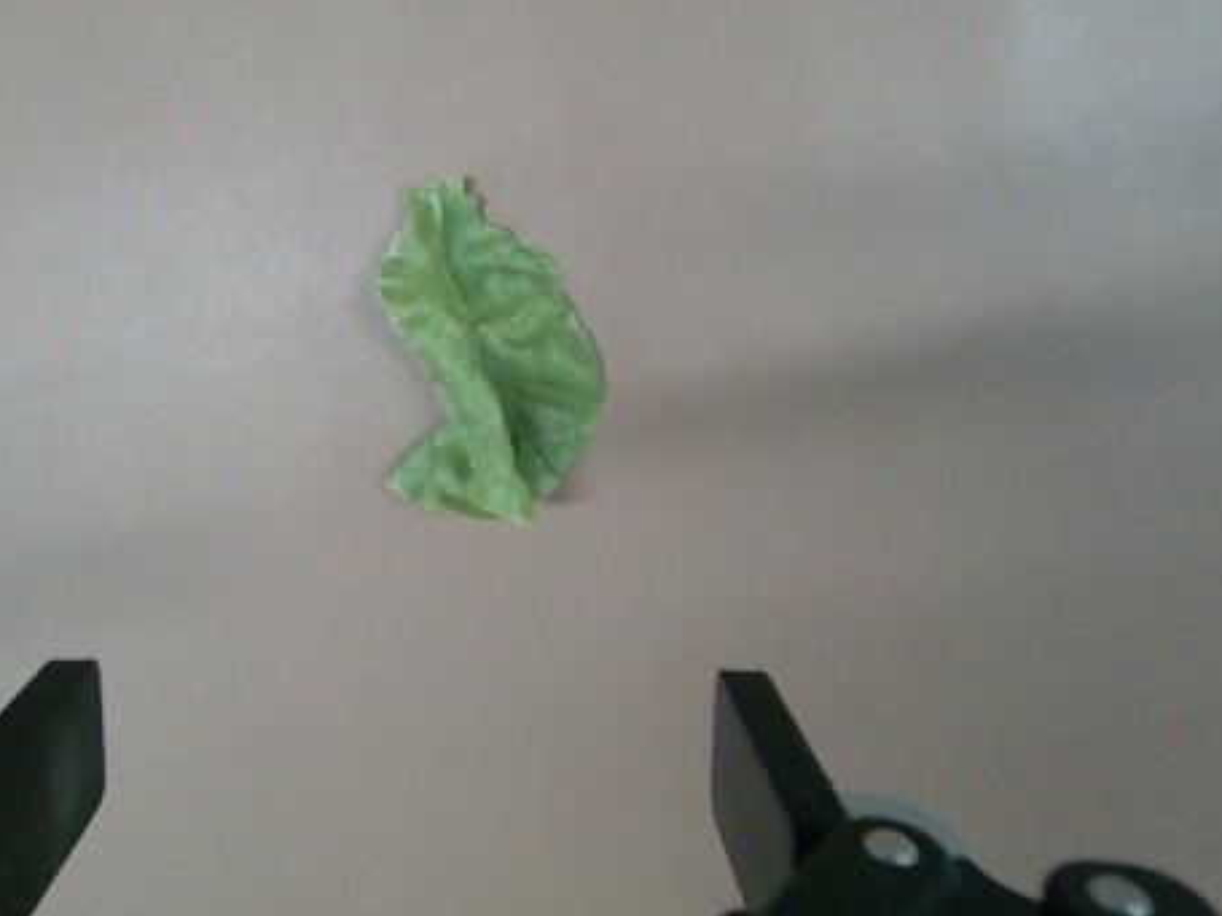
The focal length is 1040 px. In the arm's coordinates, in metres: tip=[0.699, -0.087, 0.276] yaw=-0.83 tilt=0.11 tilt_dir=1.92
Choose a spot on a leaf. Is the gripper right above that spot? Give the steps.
Leaf: at (476, 302)
Spot straight below the gripper: (522, 445)
Gap right in the picture ≈ -0.018 m
Gap up in the picture ≈ 0.061 m
Picture right, in the arm's axes = (cos(yaw), sin(yaw)) = (cos(-0.83), sin(-0.83)) = (0.675, -0.738)
Picture up, in the arm's axes = (-sin(yaw), cos(yaw)) = (0.738, 0.675)
Move = gap right * picture right + gap up * picture up = -0.018 * (0.675, -0.738) + 0.061 * (0.738, 0.675) = (0.033, 0.054) m
Goal = tip + move = (0.699, -0.087) + (0.033, 0.054) = (0.732, -0.033) m
Length of the move = sqrt(0.033^2 + 0.054^2) = 0.063 m
Lined up (within 0.02 m)? 0.063 >= 0.02, so no
